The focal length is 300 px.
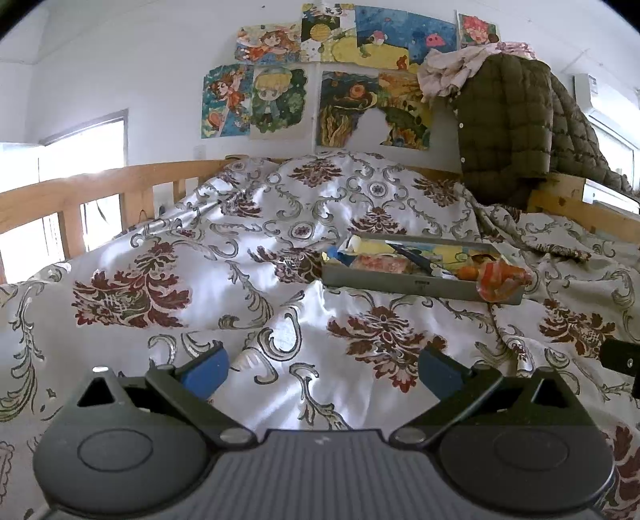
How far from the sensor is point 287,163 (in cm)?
95.0

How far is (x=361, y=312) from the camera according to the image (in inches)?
16.25

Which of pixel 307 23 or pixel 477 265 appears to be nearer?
pixel 477 265

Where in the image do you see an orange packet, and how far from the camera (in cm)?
[500, 280], 40.3 cm

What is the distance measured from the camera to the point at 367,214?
0.785 meters

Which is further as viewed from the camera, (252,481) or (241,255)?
(241,255)

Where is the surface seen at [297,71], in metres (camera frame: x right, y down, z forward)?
(-0.124, -0.935, 1.109)

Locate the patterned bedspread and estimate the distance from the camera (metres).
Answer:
(280, 320), 0.297 metres

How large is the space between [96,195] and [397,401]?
57.5cm

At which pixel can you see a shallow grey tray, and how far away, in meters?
(400, 283), 0.459 meters

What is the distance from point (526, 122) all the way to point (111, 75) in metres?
1.991

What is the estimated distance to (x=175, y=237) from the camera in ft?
1.341

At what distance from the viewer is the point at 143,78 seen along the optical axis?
1081mm

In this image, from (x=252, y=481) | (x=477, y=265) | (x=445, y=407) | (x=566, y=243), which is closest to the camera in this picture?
(x=252, y=481)

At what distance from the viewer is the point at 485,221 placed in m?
0.784

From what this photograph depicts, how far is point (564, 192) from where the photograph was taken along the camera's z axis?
626mm

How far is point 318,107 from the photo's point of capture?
46.39 inches

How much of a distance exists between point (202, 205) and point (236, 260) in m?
0.305

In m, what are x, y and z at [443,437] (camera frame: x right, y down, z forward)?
(0.027, 0.036, 0.056)

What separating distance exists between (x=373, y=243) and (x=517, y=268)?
349 millimetres
